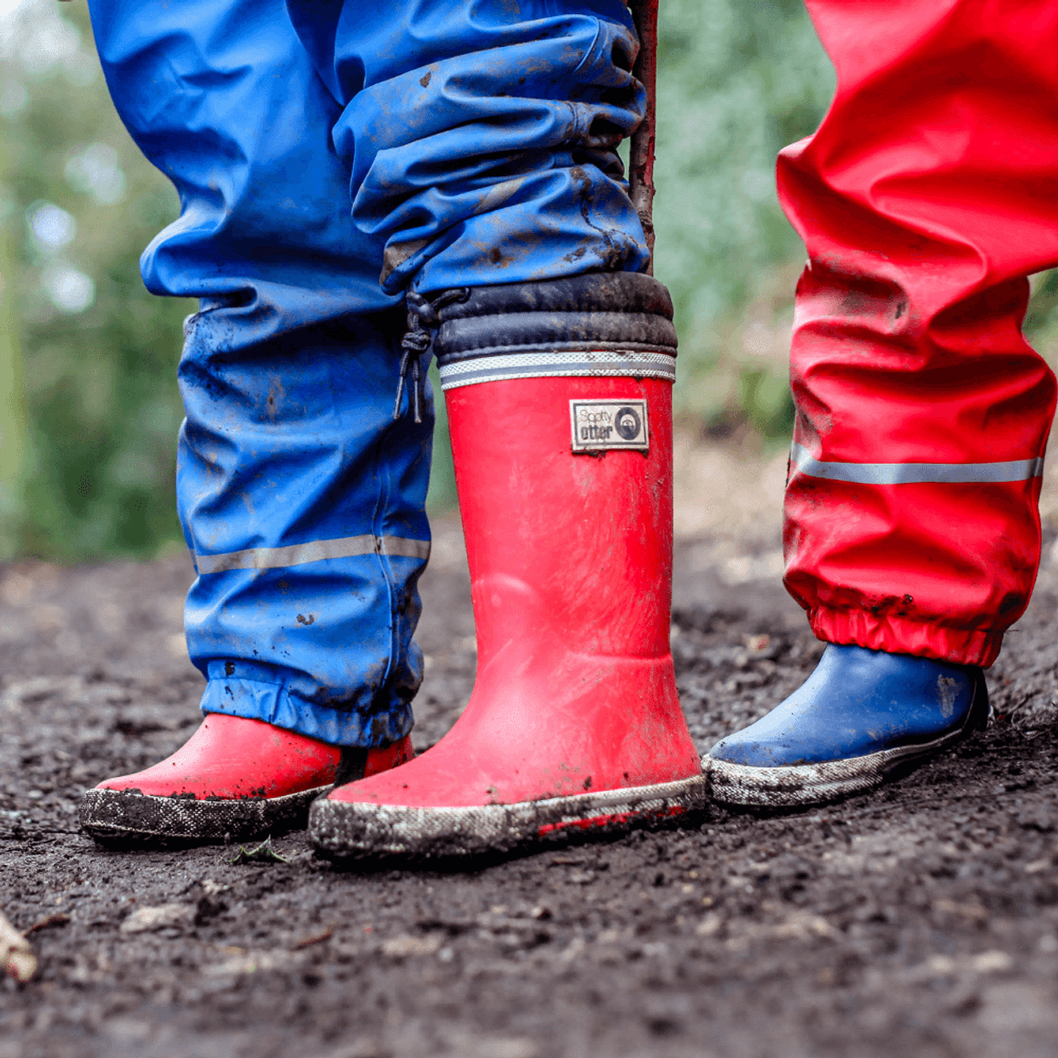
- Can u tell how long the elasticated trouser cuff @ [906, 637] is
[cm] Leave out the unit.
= 9.5
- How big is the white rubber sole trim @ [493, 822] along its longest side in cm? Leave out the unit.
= 17.0
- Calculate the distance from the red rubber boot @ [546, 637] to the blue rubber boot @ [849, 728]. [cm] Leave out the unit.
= 15.6
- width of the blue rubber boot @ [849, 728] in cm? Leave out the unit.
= 6.9
